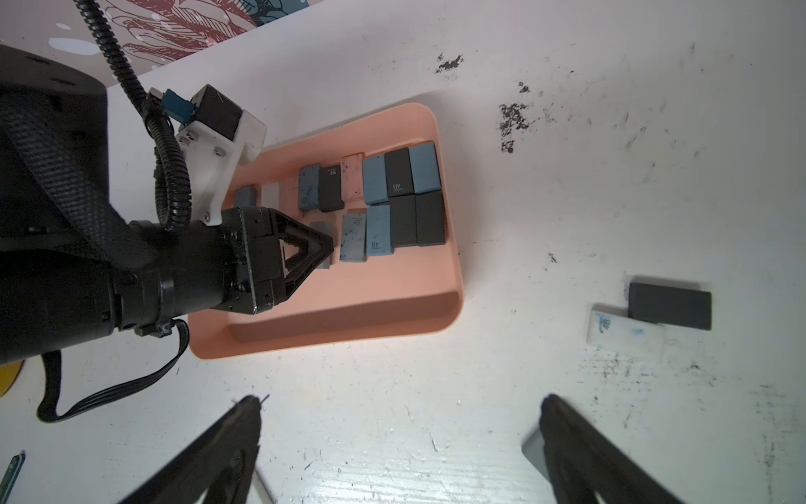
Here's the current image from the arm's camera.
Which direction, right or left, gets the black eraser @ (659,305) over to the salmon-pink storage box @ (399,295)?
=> left
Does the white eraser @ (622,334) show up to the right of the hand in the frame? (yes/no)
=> yes
